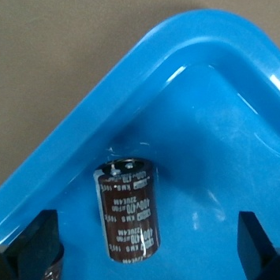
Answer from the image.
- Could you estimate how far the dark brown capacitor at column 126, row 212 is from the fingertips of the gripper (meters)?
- 0.025 meters
